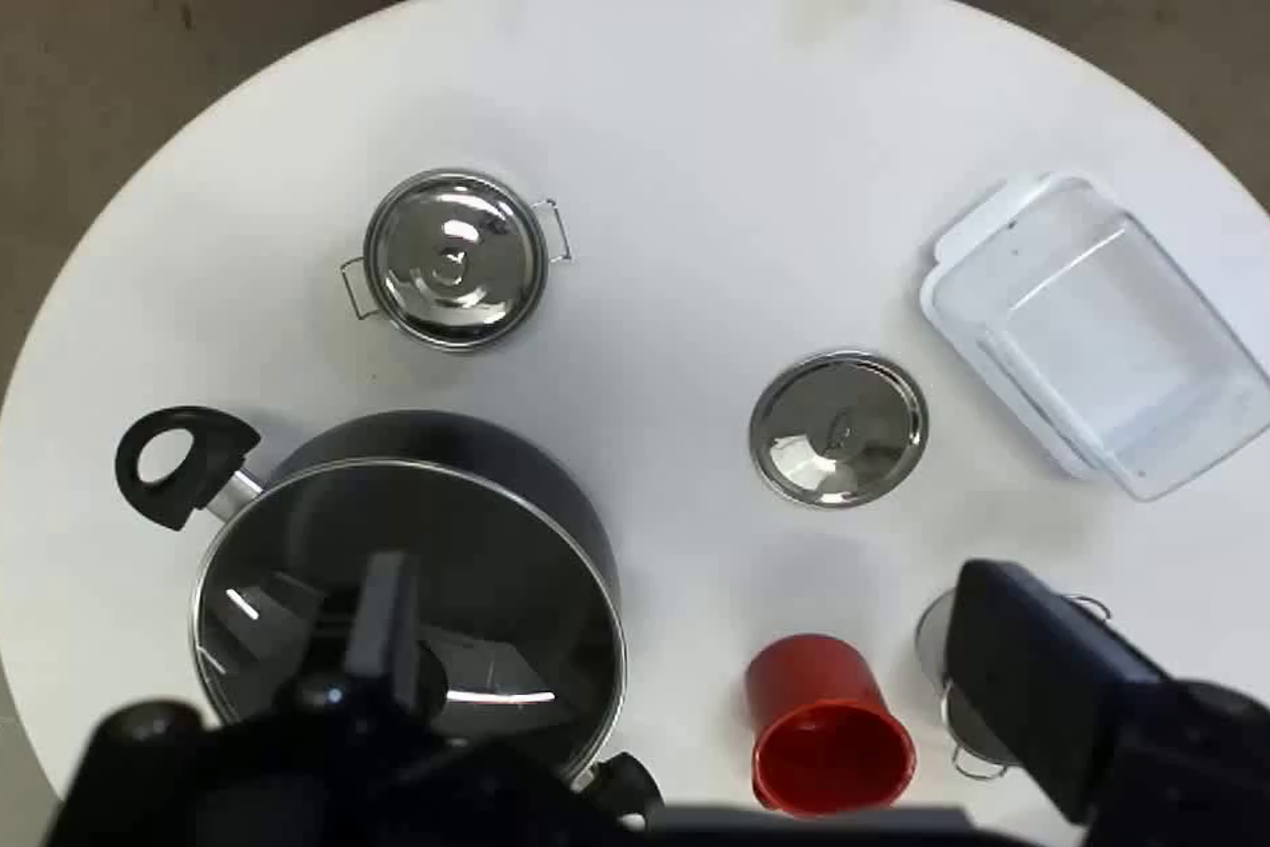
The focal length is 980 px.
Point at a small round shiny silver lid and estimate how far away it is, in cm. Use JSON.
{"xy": [842, 411], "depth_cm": 55.8}
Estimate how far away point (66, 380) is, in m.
0.64
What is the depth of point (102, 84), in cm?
132.1
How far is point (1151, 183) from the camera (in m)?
0.49
